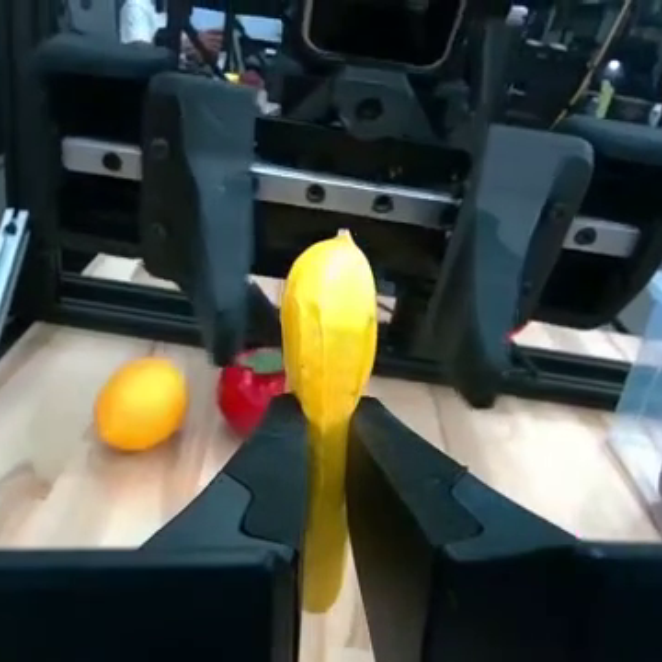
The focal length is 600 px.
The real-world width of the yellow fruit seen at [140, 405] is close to 62 mm.
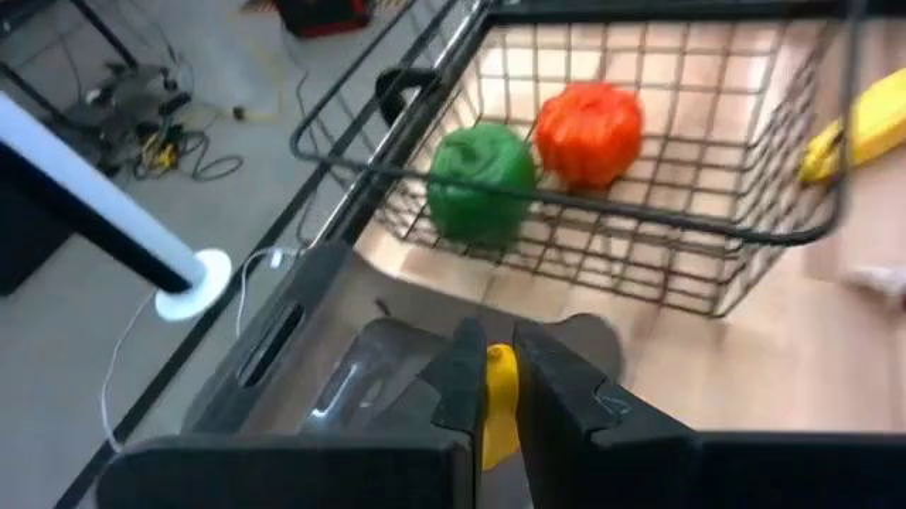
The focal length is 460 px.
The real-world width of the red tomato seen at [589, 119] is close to 74 mm.
